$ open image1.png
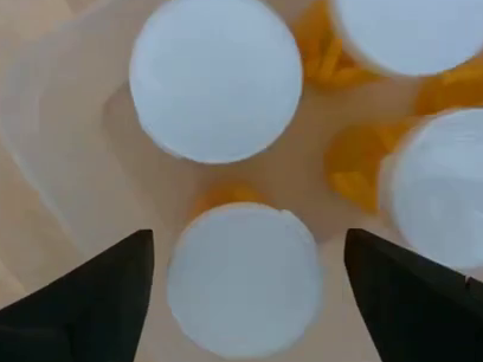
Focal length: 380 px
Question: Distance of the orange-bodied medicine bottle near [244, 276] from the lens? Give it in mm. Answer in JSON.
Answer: {"answer_mm": 107}

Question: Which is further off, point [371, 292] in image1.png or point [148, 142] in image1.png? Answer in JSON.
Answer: {"answer": "point [148, 142] in image1.png"}

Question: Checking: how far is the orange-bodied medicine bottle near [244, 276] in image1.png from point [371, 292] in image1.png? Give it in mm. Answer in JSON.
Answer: {"answer_mm": 33}

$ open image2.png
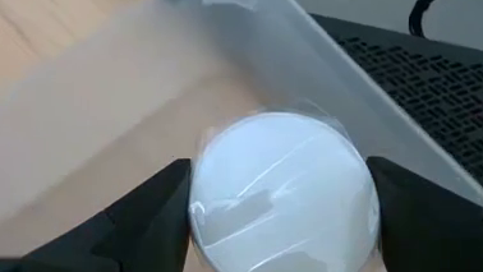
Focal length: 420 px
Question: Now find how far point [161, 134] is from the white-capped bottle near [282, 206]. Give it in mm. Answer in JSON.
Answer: {"answer_mm": 94}

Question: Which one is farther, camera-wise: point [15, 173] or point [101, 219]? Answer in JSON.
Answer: {"answer": "point [15, 173]"}

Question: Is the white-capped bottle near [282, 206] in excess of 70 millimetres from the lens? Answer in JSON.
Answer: {"answer": true}

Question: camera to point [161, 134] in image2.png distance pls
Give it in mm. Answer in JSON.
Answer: {"answer_mm": 179}

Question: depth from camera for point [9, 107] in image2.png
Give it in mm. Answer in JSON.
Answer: {"answer_mm": 177}

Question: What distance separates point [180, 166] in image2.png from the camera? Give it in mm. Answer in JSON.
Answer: {"answer_mm": 101}

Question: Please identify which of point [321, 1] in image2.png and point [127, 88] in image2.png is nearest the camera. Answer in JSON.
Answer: {"answer": "point [127, 88] in image2.png"}

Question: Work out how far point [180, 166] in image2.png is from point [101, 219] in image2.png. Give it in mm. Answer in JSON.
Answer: {"answer_mm": 31}

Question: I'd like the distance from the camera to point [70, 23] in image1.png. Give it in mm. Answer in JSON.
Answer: {"answer_mm": 151}

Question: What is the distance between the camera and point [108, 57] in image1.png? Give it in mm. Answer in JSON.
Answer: {"answer_mm": 155}

